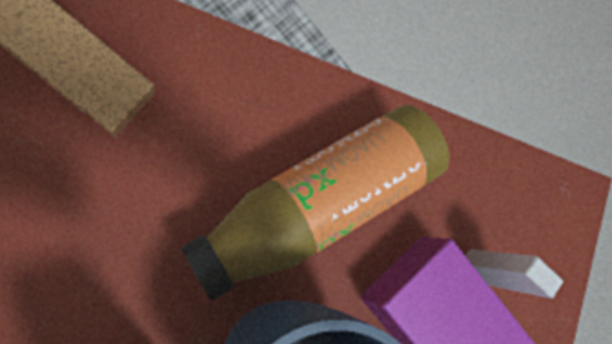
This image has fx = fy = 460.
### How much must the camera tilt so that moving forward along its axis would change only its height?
18 deg

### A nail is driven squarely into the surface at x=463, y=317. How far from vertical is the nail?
0 deg

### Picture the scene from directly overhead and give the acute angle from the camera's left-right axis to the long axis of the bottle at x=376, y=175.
30 deg

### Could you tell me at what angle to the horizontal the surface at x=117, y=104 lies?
1 deg

